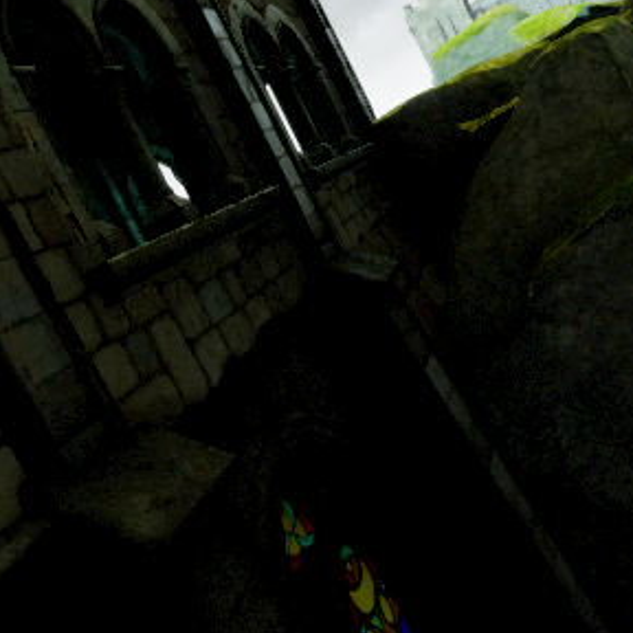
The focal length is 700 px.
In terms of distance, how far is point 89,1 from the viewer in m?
4.68

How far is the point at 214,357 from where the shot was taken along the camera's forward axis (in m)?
4.49

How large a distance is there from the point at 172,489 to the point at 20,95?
229cm

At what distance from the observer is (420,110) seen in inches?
366

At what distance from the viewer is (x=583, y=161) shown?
7.63 metres

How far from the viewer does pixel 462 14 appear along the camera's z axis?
201 ft

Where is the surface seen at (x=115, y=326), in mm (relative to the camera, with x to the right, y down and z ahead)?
(-1095, 48, 3721)

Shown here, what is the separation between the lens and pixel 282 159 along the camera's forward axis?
6.42 meters

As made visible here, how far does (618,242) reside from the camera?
7.07 meters

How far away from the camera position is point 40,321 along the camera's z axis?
3.30 m

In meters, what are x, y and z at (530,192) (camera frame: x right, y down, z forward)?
(2.31, -1.38, 7.93)

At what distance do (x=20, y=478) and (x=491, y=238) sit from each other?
6.31 metres

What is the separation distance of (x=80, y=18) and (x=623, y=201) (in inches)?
206

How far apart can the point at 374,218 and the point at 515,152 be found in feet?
5.92

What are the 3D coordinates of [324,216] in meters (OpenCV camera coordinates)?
(0.05, -0.97, 6.73)

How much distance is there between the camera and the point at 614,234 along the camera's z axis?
7071 millimetres
